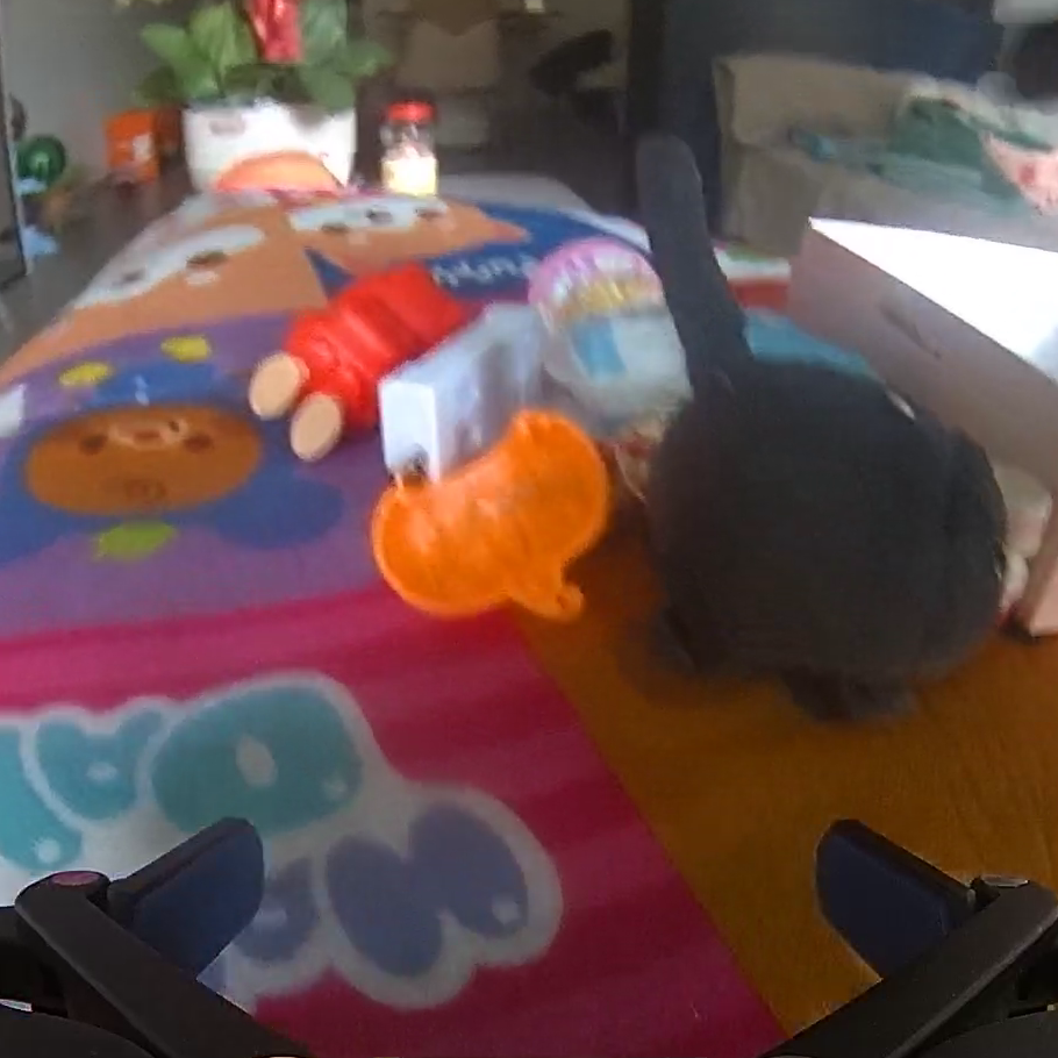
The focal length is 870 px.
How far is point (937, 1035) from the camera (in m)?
0.066
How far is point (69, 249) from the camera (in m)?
2.519
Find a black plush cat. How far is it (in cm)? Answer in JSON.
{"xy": [826, 533], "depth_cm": 16.9}
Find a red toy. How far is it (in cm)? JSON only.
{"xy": [393, 316], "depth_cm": 27.9}
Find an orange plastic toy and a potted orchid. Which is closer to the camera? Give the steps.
Orange plastic toy: at (484, 537), depth ≈ 21.1 cm
Potted orchid: at (264, 65), depth ≈ 97.2 cm
Comparison: 21.1 < 97.2
Answer: orange plastic toy
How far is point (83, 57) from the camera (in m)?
2.567
